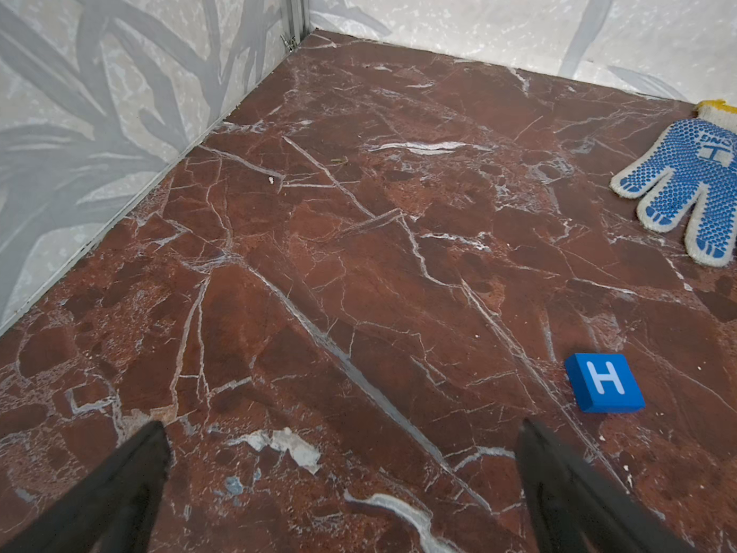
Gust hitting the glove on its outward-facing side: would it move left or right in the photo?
Left.
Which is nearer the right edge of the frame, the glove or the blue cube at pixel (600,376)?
The glove.
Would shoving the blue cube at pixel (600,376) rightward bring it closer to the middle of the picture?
No.
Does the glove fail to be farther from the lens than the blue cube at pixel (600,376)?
No.
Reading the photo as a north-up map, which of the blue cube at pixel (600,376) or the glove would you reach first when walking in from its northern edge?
The glove.
